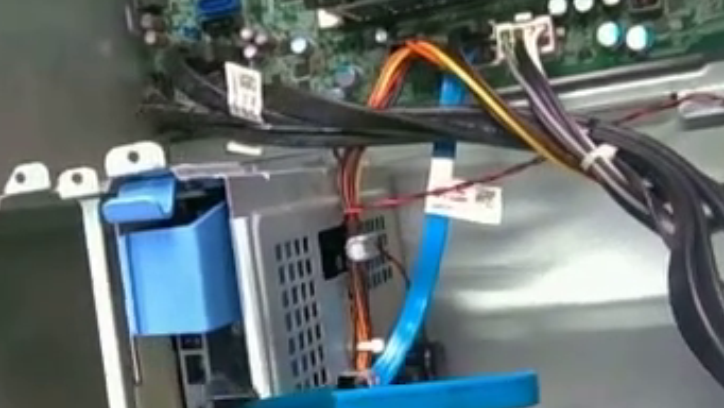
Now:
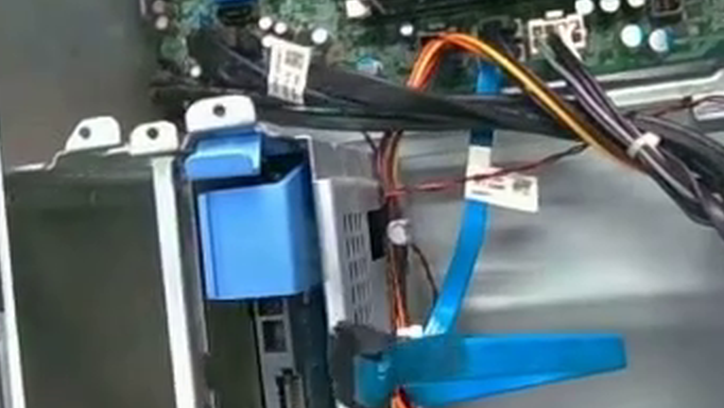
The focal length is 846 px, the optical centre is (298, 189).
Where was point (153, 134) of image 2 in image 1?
[78, 179]
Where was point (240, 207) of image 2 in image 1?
[157, 248]
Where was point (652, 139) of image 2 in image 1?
[608, 150]
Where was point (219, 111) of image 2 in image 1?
[133, 157]
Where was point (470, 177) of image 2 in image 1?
[430, 191]
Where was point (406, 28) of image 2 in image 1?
[380, 35]
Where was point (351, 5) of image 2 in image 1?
[321, 16]
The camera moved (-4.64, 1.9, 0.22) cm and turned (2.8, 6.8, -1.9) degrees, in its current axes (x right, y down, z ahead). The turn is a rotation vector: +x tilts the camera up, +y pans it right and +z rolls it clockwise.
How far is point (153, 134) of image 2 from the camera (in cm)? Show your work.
Match in image 1: (78, 179)
Lens distortion: small
Corrected for the turn = (78, 179) rotated by (-2.8, -6.8, 1.9) degrees = (-33, 212)
Disparity in x = -33 - 153 = -186 px
Pixels from centre = -33 - 298 = -331 px
Depth = (focal length * move right - pixels from centre * move ahead) / disparity = (846 * (-4.64) - (-331) * 0.22) / (-186) = (-3925.44 - (-72.82)) / (-186) = -3852.62 / (-186) = 20.7 cm
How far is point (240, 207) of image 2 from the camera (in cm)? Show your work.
Match in image 1: (157, 248)
Lens distortion: small
Corrected for the turn = (157, 248) rotated by (-2.8, -6.8, 1.9) degrees = (48, 285)
Disparity in x = 48 - 240 = -192 px
Pixels from centre = 48 - 298 = -250 px
Depth = (focal length * move right - pixels from centre * move ahead) / disparity = (846 * (-4.64) - (-250) * 0.22) / (-192) = (-3925.44 - (-55)) / (-192) = -3870.44 / (-192) = 20.2 cm
